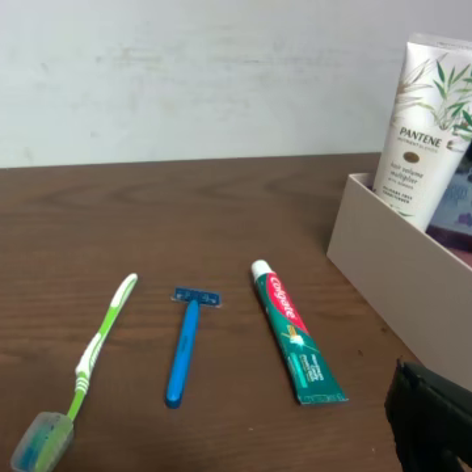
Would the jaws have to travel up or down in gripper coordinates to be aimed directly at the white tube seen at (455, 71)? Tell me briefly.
Go up.
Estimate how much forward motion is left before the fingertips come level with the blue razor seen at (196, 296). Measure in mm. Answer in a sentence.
Counting only the direction the gripper points, the blue razor seen at (196, 296) is ahead of the jaw tips by 235mm.
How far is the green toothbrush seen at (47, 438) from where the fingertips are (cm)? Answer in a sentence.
The separation between the fingertips and the green toothbrush seen at (47, 438) measures 18.8cm.
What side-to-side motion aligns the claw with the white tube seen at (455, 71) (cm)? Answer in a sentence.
The side-to-side move that centers the gripper on the white tube seen at (455, 71) is 19.3cm right.
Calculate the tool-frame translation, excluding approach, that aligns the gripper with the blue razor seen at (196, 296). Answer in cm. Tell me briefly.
The gripper should go 1.5cm right and 13.5cm down.
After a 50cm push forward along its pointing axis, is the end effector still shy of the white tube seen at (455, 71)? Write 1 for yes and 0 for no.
0
